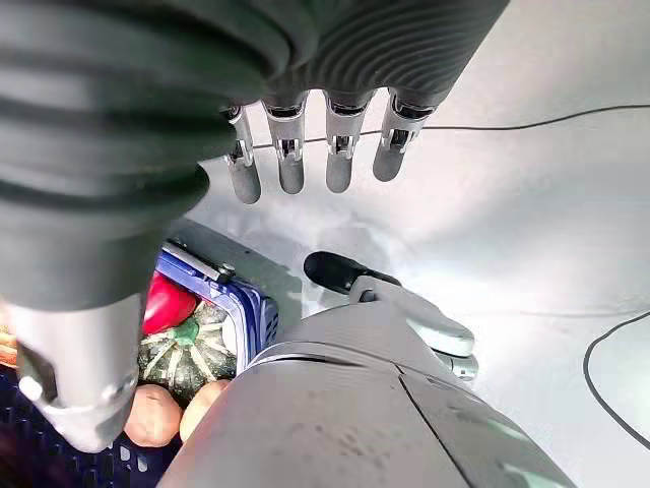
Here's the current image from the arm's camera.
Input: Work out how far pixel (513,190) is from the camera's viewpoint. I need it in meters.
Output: about 0.588 m
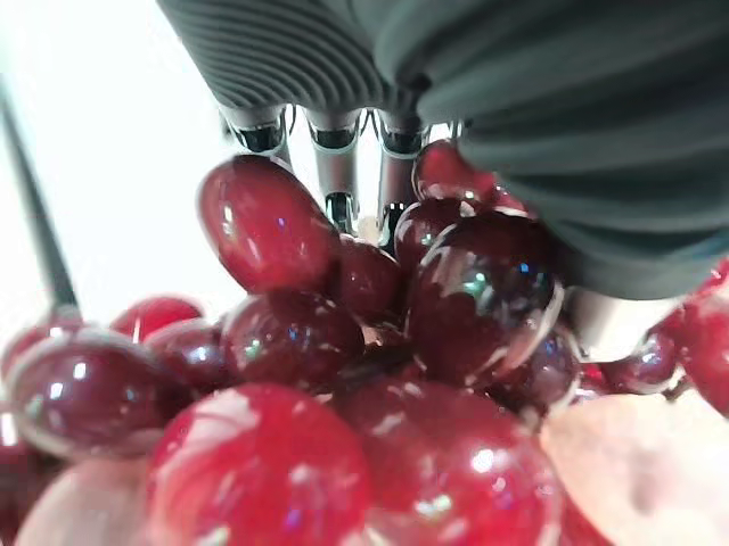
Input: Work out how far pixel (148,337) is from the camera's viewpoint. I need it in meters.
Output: about 0.091 m
